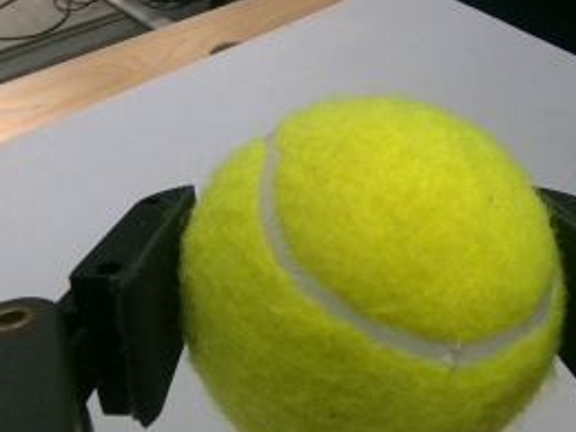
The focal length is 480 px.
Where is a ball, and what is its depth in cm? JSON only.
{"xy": [373, 284], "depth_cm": 5.3}
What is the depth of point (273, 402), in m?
0.060
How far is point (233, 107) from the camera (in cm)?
37.7
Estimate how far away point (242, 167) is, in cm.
6.6
